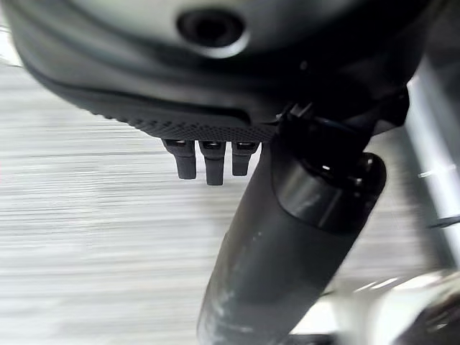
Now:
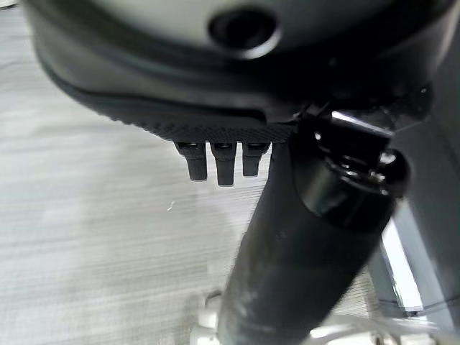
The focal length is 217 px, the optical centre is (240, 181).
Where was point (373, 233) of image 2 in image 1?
on the gripper
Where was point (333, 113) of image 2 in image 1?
moved
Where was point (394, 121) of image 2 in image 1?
on the gripper
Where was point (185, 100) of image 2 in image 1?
on the gripper
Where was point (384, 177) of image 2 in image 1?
on the gripper
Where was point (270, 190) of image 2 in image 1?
on the gripper
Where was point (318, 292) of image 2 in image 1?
on the gripper
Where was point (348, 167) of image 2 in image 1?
on the gripper
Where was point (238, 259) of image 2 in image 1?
on the gripper
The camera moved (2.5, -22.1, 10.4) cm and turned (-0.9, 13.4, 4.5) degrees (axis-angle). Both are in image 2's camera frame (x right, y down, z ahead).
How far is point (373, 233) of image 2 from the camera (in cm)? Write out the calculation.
In image 1: it moves with the camera, so can't triangulate
Estimated depth ≈ 6.1 cm
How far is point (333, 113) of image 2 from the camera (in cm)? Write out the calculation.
In image 1: it moved, so can't triangulate
Estimated depth ≈ 5.8 cm
